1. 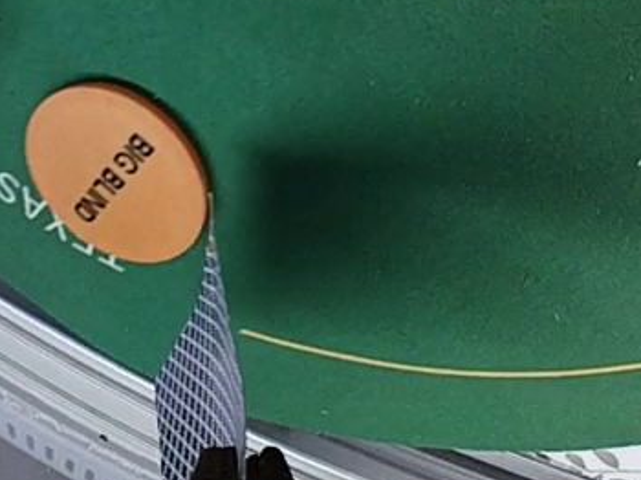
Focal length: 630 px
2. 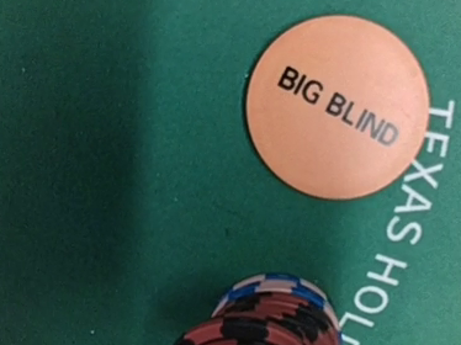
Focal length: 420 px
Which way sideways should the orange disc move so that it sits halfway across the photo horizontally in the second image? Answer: left
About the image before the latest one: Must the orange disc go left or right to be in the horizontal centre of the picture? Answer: right
